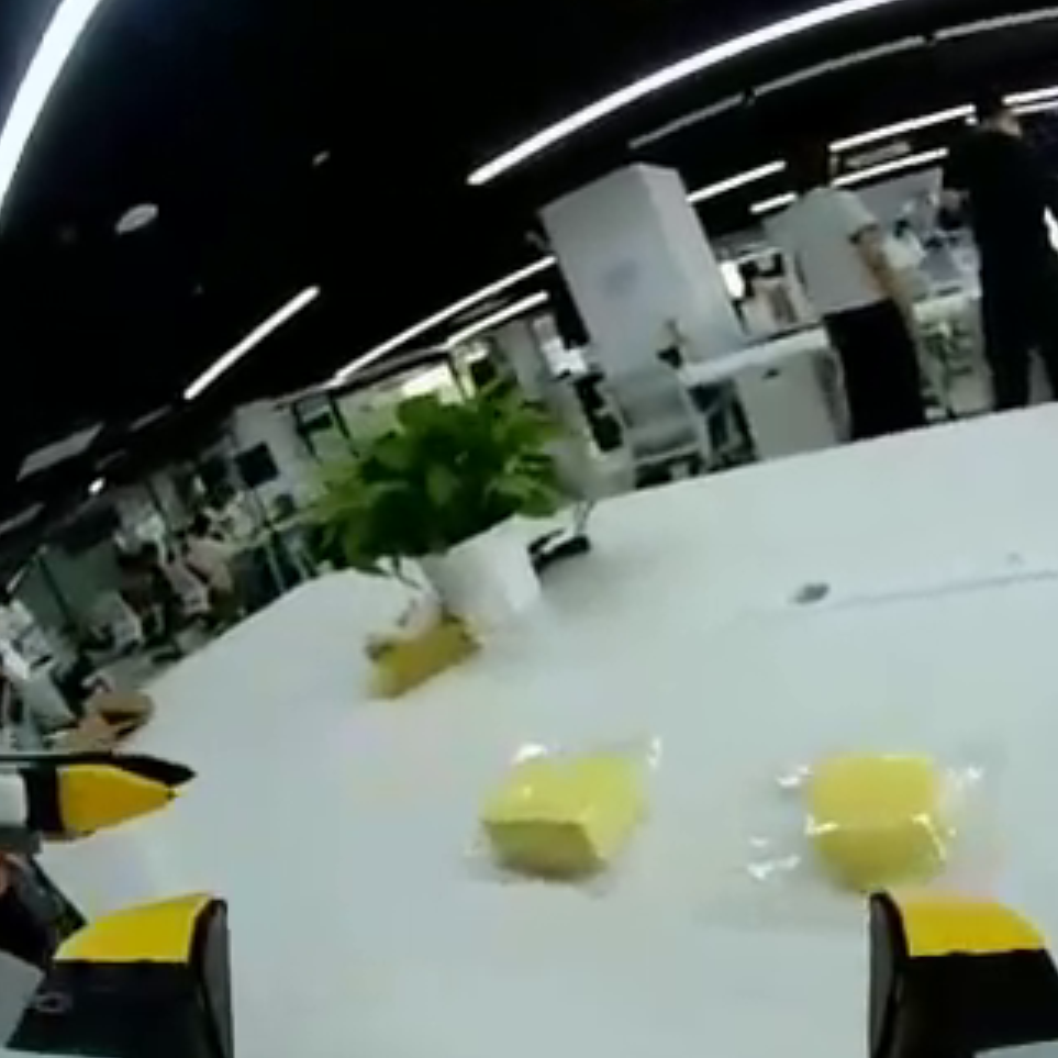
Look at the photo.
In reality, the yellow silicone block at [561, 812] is 10 cm wide.
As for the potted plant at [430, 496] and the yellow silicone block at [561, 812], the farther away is the potted plant.
